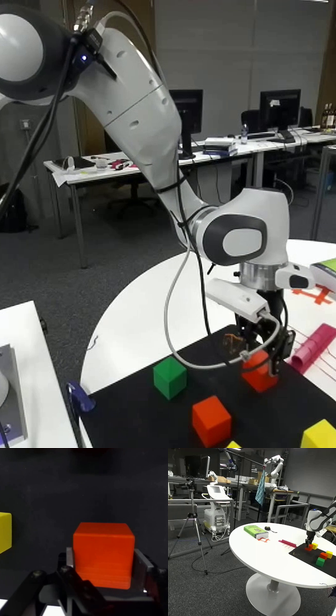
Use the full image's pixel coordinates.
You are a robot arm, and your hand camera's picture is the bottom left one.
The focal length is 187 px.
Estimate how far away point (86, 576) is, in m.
0.167
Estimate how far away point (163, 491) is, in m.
0.216
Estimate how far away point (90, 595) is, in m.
0.097
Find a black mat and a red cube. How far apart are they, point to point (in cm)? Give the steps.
Black mat: at (55, 501), depth: about 24.1 cm
Red cube: at (103, 560), depth: about 16.0 cm
Gap in the image plane: about 8.2 cm
Depth gap = 24.1 - 16.0 = 8.1 cm
Distance = sqrt(gap in the image plane^2 + depth gap^2) = sqrt(8.2^2 + 8.1^2) = 11.5 cm
